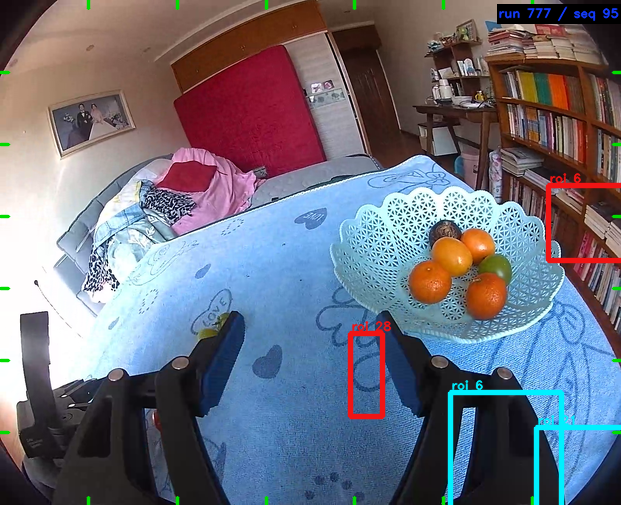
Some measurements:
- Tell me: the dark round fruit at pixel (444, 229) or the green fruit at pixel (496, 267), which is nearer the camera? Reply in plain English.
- The green fruit sits closer.
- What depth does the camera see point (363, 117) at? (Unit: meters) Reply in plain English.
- It's 4.496 m away.
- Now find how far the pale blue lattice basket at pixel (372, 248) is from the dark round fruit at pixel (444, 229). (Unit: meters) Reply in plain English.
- approx 0.084 m
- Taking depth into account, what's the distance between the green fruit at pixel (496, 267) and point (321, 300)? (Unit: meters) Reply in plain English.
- approx 0.180 m
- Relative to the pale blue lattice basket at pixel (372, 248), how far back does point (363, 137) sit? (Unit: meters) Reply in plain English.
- My estimate is 2.788 m.
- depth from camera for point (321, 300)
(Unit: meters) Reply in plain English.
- The depth is 0.254 m.
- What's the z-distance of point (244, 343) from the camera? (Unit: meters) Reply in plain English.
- Point (244, 343) sits about 0.237 m away.
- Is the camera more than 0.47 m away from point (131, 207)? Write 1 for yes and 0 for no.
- 1
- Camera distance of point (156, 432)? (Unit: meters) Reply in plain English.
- I'd estimate 0.160 m.
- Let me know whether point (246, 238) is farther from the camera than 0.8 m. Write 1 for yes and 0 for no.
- 0
